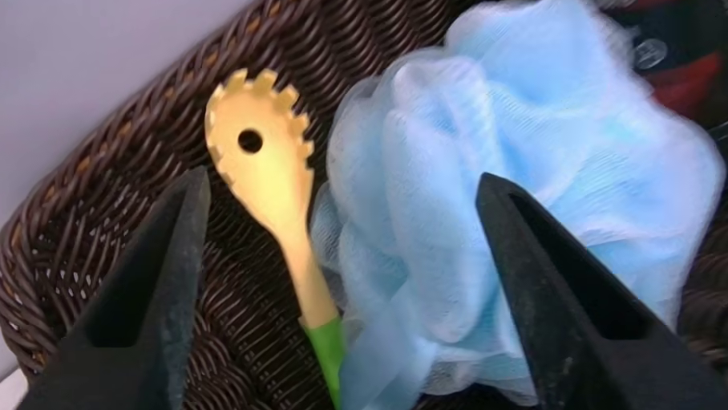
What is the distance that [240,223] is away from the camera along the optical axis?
0.855 feet

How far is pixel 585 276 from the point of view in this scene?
0.331 ft

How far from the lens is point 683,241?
0.166 metres

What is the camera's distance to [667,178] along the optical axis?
164 millimetres

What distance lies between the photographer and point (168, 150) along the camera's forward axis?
19.8 cm

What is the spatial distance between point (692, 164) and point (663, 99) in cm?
4.3

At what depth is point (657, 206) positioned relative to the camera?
16.2 cm

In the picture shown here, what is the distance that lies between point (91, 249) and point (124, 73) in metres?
0.072

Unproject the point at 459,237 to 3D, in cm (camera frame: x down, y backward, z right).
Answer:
(0.9, -15.4, 2.7)

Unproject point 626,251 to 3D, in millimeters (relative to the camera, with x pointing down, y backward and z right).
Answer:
(14, -160, 76)

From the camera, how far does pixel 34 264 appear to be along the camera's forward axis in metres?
0.174

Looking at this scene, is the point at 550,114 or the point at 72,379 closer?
the point at 72,379

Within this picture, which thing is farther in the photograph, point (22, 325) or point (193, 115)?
point (193, 115)

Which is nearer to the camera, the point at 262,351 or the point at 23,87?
the point at 23,87

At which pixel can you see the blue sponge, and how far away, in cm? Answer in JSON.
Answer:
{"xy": [513, 154], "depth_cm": 15.9}

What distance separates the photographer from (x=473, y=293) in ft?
0.508

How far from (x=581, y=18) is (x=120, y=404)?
0.539 feet

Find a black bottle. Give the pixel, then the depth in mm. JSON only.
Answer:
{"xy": [665, 35], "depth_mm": 199}

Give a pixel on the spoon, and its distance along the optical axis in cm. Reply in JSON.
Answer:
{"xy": [272, 180], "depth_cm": 21.5}

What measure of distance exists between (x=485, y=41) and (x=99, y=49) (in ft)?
0.418
